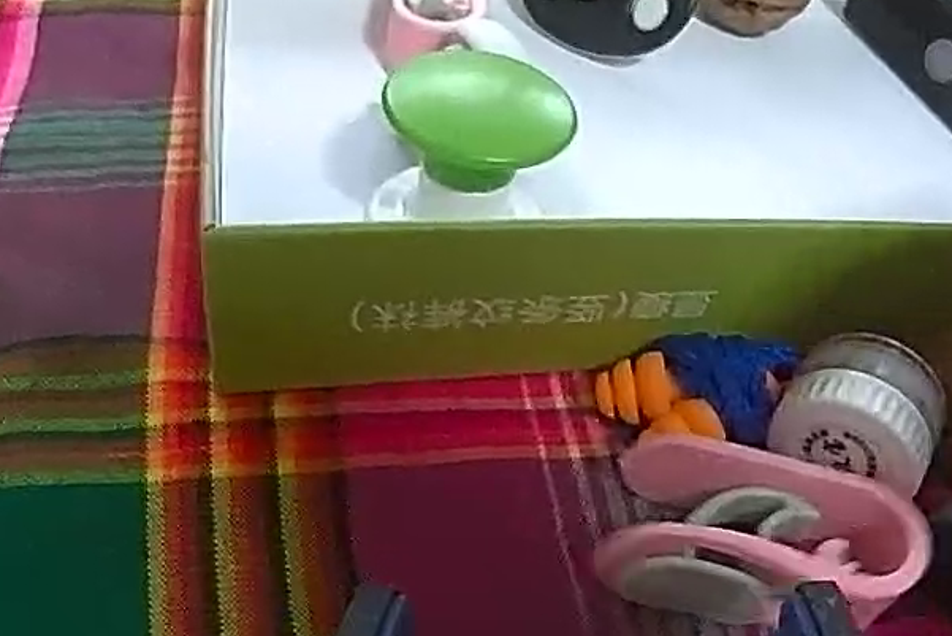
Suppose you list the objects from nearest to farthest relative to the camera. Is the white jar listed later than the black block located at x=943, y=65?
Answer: no
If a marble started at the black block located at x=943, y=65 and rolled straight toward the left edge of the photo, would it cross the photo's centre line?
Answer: yes
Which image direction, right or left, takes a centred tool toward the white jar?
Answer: right
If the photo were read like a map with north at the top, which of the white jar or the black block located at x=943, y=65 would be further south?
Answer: the white jar
